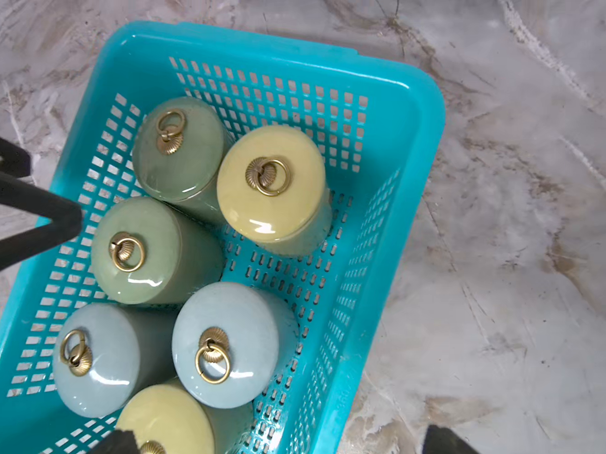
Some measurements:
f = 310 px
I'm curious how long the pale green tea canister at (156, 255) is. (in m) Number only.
0.106

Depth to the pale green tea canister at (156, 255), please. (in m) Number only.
0.226

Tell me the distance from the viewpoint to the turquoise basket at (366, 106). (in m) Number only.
0.209

